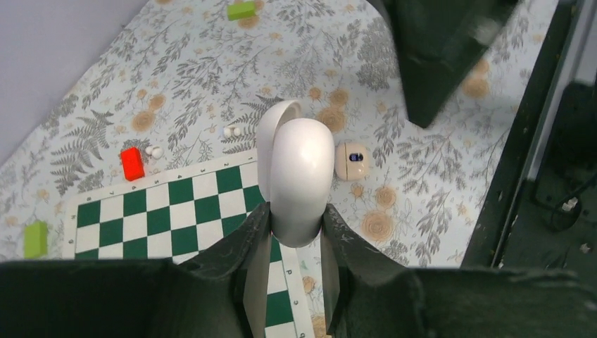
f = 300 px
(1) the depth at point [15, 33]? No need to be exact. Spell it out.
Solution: four hundred sixty millimetres
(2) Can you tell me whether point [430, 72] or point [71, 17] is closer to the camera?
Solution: point [430, 72]
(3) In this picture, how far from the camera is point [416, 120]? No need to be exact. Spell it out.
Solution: one hundred fifty-one millimetres
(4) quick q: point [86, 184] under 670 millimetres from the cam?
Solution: yes
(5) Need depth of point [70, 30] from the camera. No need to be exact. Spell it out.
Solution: five hundred twenty-one millimetres
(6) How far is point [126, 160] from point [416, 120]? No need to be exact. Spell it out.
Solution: four hundred fifty-four millimetres
